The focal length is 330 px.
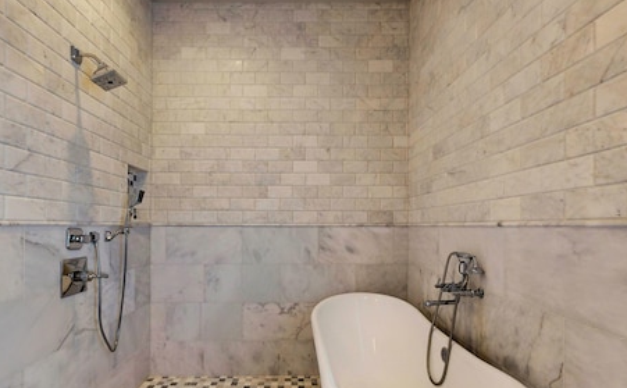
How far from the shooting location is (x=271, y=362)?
240cm

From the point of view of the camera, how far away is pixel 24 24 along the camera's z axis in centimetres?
138

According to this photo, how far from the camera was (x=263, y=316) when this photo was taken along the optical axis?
2453 millimetres

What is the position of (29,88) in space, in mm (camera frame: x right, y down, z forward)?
(-1189, -434, 1374)

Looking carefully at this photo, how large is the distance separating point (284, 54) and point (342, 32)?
0.48 meters

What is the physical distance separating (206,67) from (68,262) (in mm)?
1725

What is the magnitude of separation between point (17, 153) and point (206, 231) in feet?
4.40

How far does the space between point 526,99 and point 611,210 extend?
1.77ft

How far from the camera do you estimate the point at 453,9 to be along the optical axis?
197cm

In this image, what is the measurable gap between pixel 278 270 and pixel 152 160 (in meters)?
1.29

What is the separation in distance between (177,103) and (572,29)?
2373 mm

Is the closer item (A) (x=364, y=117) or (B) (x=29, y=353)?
(B) (x=29, y=353)

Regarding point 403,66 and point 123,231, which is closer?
point 123,231

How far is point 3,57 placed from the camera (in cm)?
126

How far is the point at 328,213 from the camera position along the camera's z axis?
8.44ft

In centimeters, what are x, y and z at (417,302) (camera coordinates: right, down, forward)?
(72, 77, 230)

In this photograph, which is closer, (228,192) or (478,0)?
(478,0)

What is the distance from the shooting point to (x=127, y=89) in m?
2.20

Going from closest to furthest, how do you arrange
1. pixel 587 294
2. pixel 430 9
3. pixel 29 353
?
pixel 587 294
pixel 29 353
pixel 430 9

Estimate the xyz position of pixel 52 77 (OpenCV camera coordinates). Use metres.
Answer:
(-1.20, -0.52, 1.51)

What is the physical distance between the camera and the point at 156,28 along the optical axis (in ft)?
8.64

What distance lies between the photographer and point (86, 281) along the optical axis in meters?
1.61

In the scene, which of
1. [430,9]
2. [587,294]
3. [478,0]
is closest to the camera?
[587,294]
